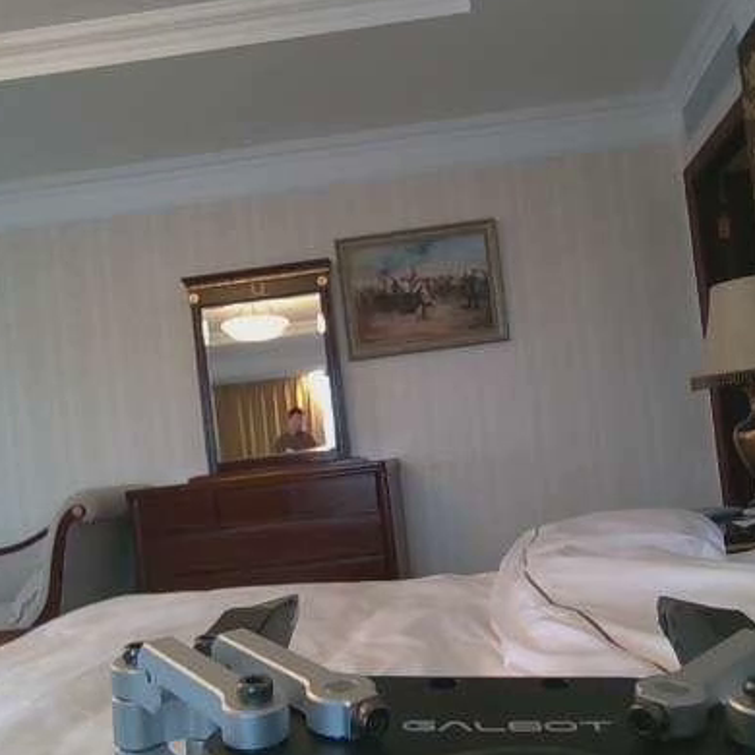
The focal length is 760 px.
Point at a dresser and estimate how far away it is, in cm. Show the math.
Position in the image: (295, 523)
Opposite edges: (134, 533), (401, 517)
Span in pixels = sqrt((401 - 134)**2 + (533 - 517)**2) = 267 px
Actual span ~ 113.6 cm
Distance from the camera = focal length * actual span / span in pixels = 760 * 113.6 / 267 = 323.4 cm
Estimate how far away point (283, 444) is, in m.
3.572
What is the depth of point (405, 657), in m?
0.976
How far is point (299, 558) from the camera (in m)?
3.138
